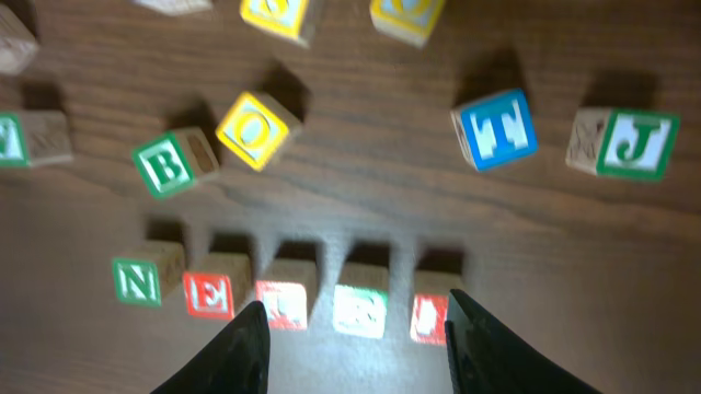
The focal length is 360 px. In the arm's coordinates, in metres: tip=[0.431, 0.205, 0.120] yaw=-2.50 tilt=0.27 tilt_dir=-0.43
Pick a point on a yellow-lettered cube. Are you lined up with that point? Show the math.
Yellow-lettered cube: at (259, 126)
Spot straight below the gripper: (374, 212)
Offset right in the picture: about -0.059 m
Offset up in the picture: about 0.051 m
Picture right, in the arm's axes = (cos(yaw), sin(yaw)) = (cos(-2.50), sin(-2.50)) = (-0.801, -0.598)
Picture up, in the arm's axes = (-sin(yaw), cos(yaw)) = (0.598, -0.801)
Move = offset right * picture right + offset up * picture up = -0.059 * (-0.801, -0.598) + 0.051 * (0.598, -0.801) = (0.078, -0.006) m
Goal = tip + move = (0.431, 0.205) + (0.078, -0.006) = (0.509, 0.199) m
Distance to move = sqrt(0.078^2 + (-0.006)^2) = 0.078 m
Lined up (within 0.02 m)? 0.078 >= 0.02, so no
